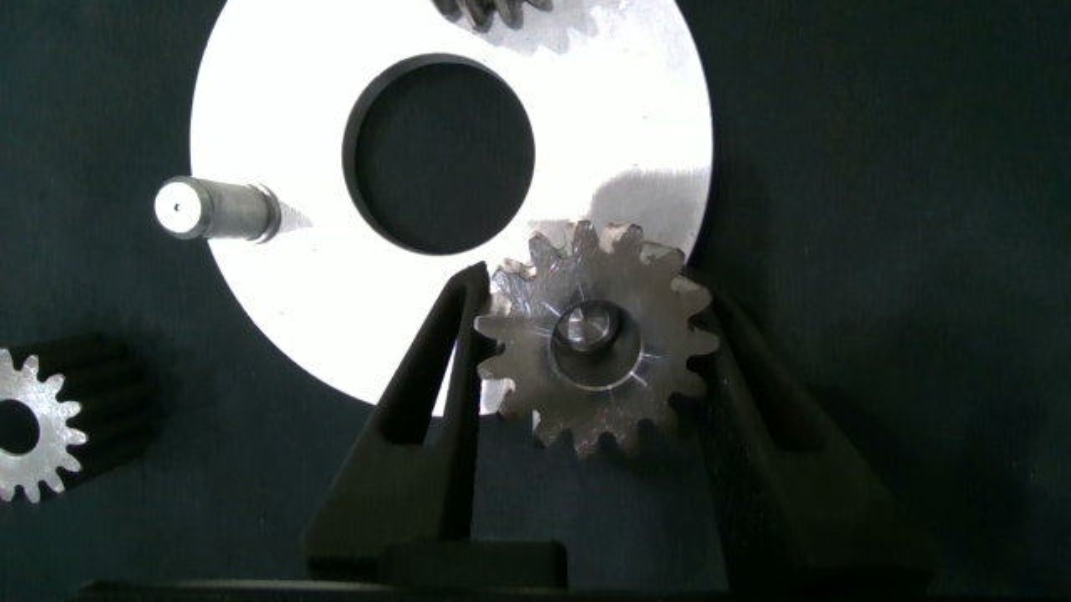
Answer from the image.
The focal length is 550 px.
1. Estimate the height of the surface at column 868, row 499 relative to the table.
Measured up from the table, the surface at column 868, row 499 is at 7.5 cm.
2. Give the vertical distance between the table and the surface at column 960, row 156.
The surface at column 960, row 156 is 0.0 cm above the table.
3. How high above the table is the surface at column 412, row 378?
Measured up from the table, the surface at column 412, row 378 is at 6.2 cm.
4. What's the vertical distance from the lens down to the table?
The lens's height over the table is 14.6 cm.
